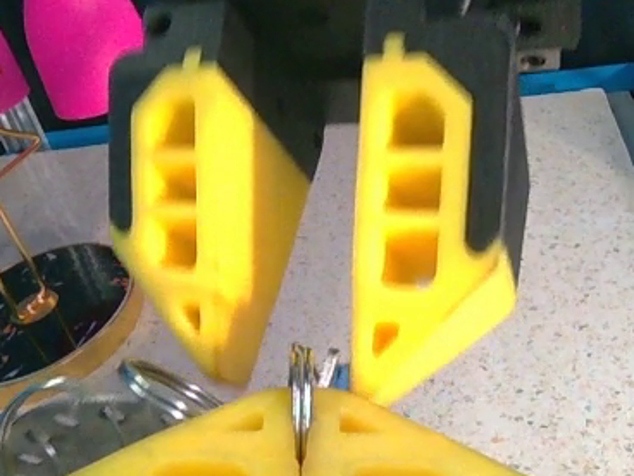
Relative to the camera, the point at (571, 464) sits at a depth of 33.0 centimeters.
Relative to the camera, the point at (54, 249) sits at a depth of 55.3 centimeters.
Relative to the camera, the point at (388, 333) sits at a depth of 11.7 centimeters.
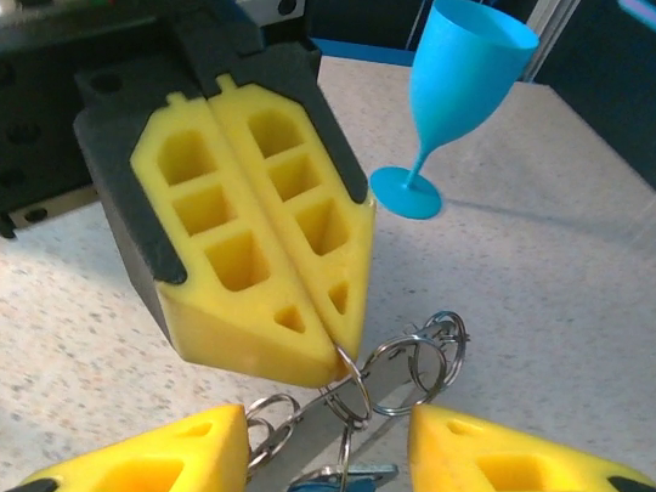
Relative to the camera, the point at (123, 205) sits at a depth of 8.7 centimeters.
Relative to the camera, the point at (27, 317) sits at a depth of 27.9 centimeters.
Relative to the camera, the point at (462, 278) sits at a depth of 40.1 centimeters.
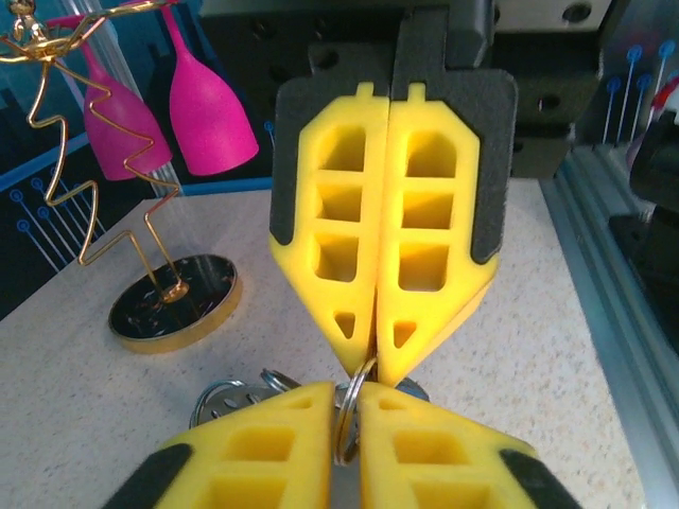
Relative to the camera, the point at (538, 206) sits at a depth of 52.2 centimeters.
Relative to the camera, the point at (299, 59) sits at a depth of 10.7 centimeters.
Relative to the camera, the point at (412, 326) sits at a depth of 8.9 centimeters.
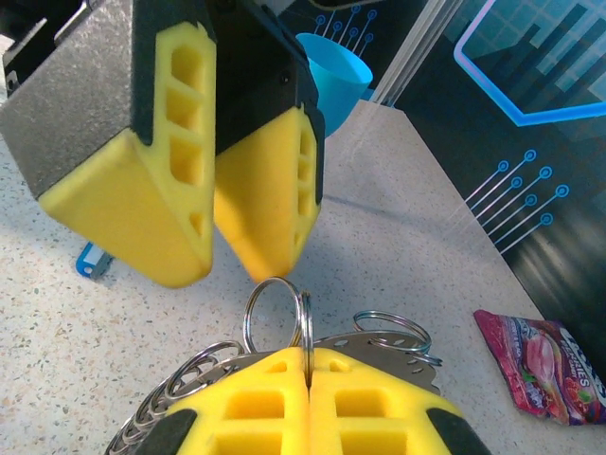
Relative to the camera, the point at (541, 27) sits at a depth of 55.3 centimeters.
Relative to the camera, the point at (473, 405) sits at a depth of 36.8 centimeters.
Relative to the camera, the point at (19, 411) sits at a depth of 22.3 centimeters.
